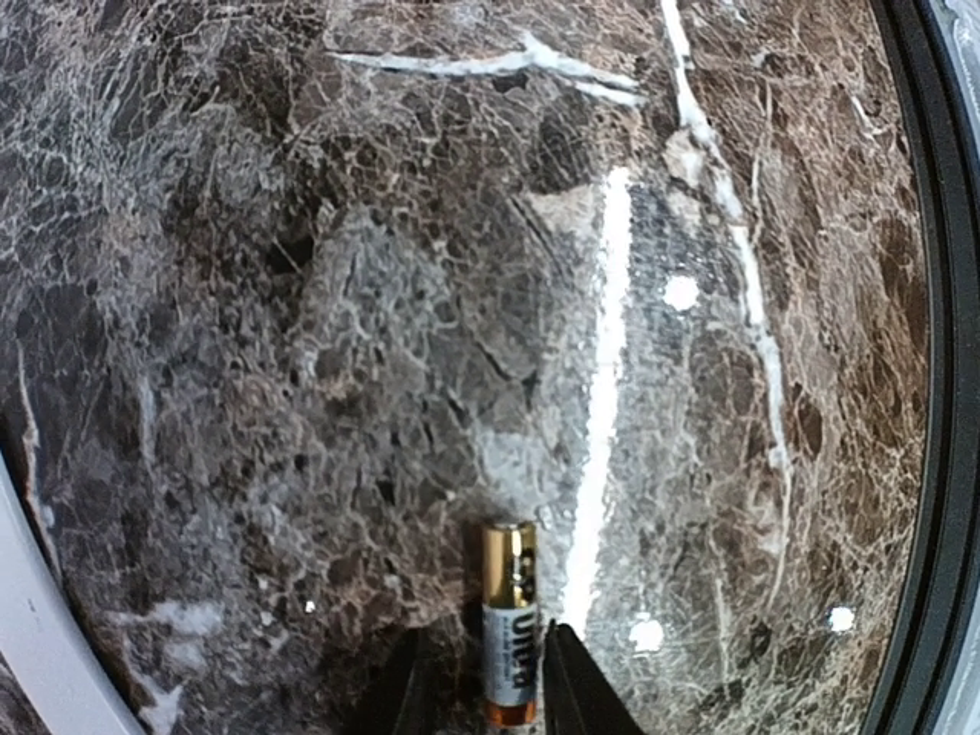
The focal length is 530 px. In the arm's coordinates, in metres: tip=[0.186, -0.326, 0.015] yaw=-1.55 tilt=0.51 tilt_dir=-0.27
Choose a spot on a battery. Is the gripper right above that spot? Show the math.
Battery: pixel (509, 544)
Spot straight below the gripper: (489, 648)
Gap right in the image ~ 0.003 m
Gap up in the image ~ 0.023 m
Image right, in the arm's axes = (cos(yaw), sin(yaw)) = (cos(-1.55), sin(-1.55)) = (0.021, -1.000)
Image up, in the arm's axes = (-sin(yaw), cos(yaw)) = (1.000, 0.021)
Move = gap right * image right + gap up * image up = 0.003 * (0.021, -1.000) + 0.023 * (1.000, 0.021) = (0.023, -0.003) m
Goal = tip + move = (0.186, -0.326) + (0.023, -0.003) = (0.209, -0.329) m
Distance to move = sqrt(0.023**2 + (-0.003)**2) = 0.023 m
Lined up (within 0.02 m)? 0.023 >= 0.02, so no
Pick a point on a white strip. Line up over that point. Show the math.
White strip: pixel (617, 238)
Spot straight below the gripper: (489, 648)
Gap right in the image ~ 0.030 m
Gap up in the image ~ 0.082 m
Image right, in the arm's axes = (cos(yaw), sin(yaw)) = (cos(-1.55), sin(-1.55)) = (0.021, -1.000)
Image up, in the arm's axes = (-sin(yaw), cos(yaw)) = (1.000, 0.021)
Move = gap right * image right + gap up * image up = 0.030 * (0.021, -1.000) + 0.082 * (1.000, 0.021) = (0.083, -0.028) m
Goal = tip + move = (0.186, -0.326) + (0.083, -0.028) = (0.269, -0.354) m
Distance to move = sqrt(0.083**2 + (-0.028)**2) = 0.088 m
Already lined up (within 0.02 m)? 0.088 >= 0.02, so no
